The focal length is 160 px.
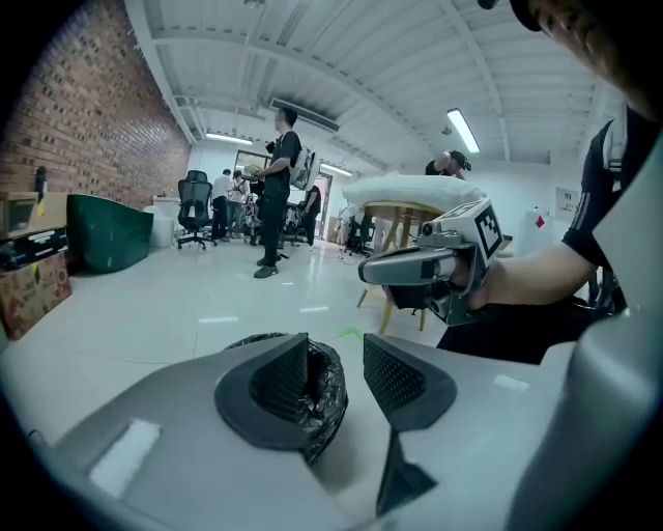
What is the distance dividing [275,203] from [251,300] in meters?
0.91

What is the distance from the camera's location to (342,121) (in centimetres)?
277.8

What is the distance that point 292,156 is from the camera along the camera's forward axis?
1296mm

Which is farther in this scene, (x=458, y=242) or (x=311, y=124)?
(x=311, y=124)

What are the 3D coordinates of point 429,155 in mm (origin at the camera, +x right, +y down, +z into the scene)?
(2276, -2517, 2974)

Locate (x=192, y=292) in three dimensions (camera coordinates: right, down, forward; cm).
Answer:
(-102.3, 23.6, 88.8)

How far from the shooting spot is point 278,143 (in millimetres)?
1293

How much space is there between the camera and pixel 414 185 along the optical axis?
524 mm

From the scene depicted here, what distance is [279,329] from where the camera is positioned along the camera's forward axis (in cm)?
79.4

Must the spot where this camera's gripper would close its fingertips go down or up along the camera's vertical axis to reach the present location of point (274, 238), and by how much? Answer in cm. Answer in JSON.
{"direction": "up", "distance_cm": 28.2}

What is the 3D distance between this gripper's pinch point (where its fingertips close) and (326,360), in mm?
265

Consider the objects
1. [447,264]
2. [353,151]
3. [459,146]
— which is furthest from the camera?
[353,151]

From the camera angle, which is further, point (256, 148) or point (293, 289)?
point (256, 148)

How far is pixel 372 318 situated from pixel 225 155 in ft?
18.65

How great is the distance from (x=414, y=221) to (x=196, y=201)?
285.7 cm

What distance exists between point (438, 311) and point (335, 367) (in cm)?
23.8

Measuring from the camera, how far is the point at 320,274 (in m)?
1.91

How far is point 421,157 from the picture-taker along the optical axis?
3.42 metres

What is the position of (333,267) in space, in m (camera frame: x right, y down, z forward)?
(-0.014, 0.101, 2.360)

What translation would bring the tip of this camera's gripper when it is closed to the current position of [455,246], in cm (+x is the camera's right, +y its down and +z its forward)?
(13.6, -7.0, 4.8)

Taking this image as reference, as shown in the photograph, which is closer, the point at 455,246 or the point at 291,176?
the point at 455,246

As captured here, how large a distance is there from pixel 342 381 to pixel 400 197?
0.63m

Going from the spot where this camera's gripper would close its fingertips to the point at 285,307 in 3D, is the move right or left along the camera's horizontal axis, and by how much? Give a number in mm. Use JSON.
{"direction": "left", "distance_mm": 344}

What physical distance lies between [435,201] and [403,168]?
4.84 m

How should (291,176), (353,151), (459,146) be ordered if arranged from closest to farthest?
(291,176), (459,146), (353,151)

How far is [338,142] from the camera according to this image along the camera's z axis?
367.2cm

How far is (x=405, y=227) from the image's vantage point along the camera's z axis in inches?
28.72
